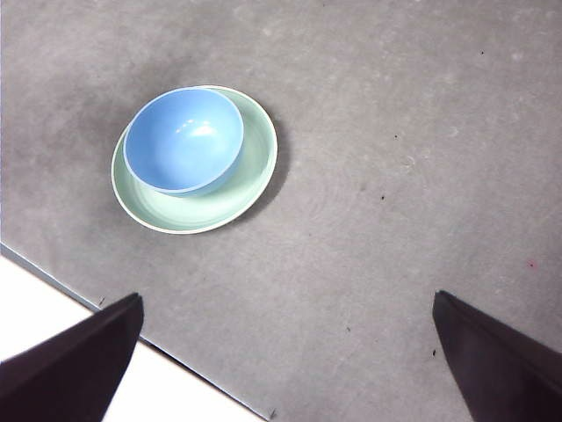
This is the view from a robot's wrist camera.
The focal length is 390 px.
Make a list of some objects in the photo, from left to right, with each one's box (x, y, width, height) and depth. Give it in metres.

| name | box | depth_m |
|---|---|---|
| light green plate | [112, 85, 165, 149] | 0.472 |
| blue bowl | [124, 88, 120, 108] | 0.490 |

